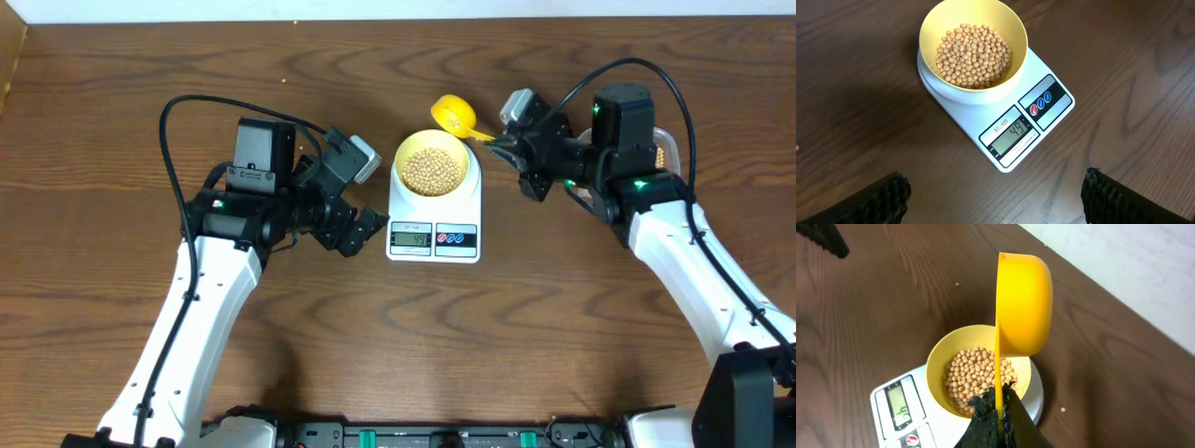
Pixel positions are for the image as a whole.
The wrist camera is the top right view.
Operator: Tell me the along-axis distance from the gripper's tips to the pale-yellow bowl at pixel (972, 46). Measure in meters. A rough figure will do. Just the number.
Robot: 0.20
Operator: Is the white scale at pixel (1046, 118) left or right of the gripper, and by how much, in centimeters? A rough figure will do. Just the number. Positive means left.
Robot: -7
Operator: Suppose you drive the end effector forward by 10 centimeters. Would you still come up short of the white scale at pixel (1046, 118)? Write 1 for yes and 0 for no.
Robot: 1
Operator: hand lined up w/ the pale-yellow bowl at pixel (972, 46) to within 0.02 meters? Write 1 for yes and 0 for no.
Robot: 0
